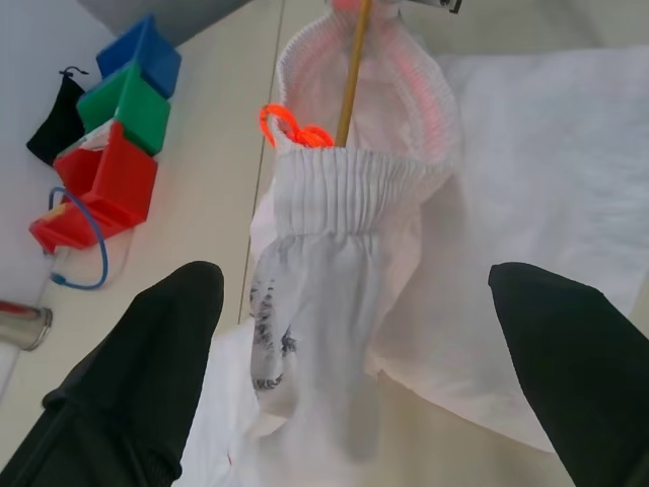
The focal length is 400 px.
### Estimate depth: the spot at (74,68).
A) 134.0 centimetres
B) 66.9 centimetres
B

### Estimate how far from the lens the spot at (168,52) is.
A) 31.0 centimetres
B) 21.4 centimetres
C) 44.9 centimetres
D) 65.0 centimetres
D

### Give me the range from the camera to the spot at (86,407).
A) 13.3 centimetres
B) 5.8 centimetres
C) 3.9 centimetres
D) 8.8 centimetres
B

